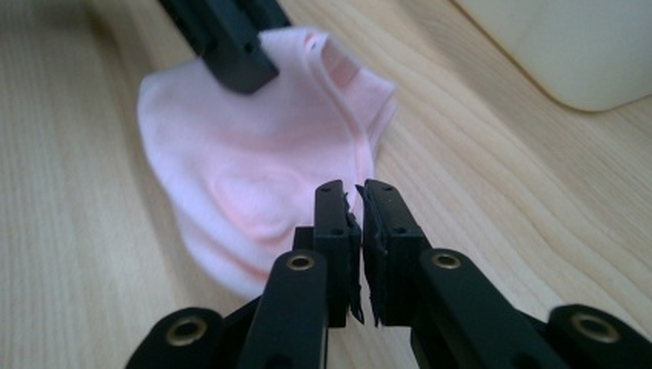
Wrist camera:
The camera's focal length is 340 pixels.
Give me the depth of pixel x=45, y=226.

128 mm

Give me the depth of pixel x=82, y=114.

157 mm

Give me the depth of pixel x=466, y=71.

199 mm

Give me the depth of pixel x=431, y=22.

222 mm

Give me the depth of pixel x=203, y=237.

107 mm

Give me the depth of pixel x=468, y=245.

140 mm

